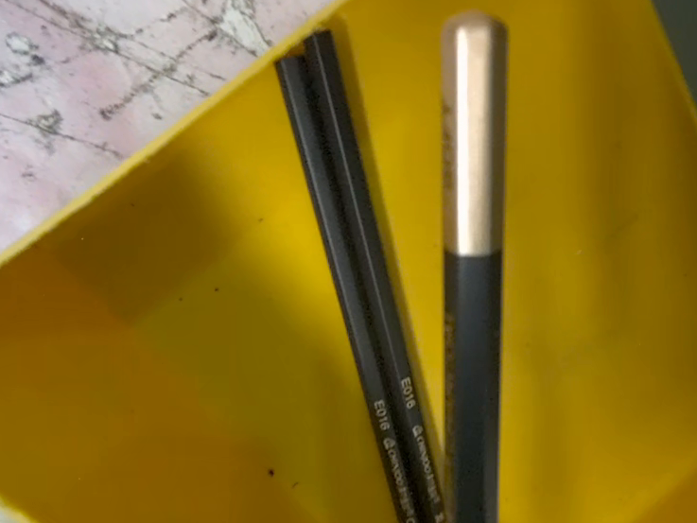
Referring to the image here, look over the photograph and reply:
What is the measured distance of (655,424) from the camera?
0.198m

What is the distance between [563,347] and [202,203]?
109 mm

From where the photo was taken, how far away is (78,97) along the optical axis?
0.161 m

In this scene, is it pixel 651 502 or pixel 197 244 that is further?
pixel 651 502

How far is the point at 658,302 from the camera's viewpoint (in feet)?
0.607

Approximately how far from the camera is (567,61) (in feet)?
0.529

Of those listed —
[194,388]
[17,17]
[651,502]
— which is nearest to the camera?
[17,17]

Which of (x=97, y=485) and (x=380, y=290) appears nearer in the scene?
(x=97, y=485)

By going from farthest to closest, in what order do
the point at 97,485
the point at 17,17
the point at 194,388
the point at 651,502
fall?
the point at 651,502
the point at 194,388
the point at 17,17
the point at 97,485

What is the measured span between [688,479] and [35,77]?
0.219 metres

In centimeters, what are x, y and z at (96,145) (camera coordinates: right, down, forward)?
(-5.8, -2.6, 16.4)

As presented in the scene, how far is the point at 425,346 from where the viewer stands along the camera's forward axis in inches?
7.20

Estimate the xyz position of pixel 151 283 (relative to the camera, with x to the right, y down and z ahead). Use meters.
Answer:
(-0.048, 0.005, 0.172)

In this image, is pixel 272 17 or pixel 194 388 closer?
pixel 272 17

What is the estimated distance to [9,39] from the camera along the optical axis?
6.13 inches

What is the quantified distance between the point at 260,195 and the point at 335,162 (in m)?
0.022

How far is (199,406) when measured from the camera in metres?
0.181

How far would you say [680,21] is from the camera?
0.086m

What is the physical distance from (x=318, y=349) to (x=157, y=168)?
0.198 feet

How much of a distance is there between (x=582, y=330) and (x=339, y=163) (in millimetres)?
88

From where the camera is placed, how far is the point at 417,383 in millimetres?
183

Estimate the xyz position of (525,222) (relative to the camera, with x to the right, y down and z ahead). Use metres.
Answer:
(0.051, -0.010, 0.174)

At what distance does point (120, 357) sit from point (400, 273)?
0.071 m
